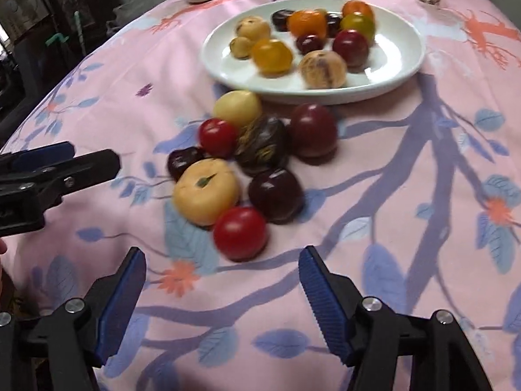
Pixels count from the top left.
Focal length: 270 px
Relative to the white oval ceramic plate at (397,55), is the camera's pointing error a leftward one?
yes
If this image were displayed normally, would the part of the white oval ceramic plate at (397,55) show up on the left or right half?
right
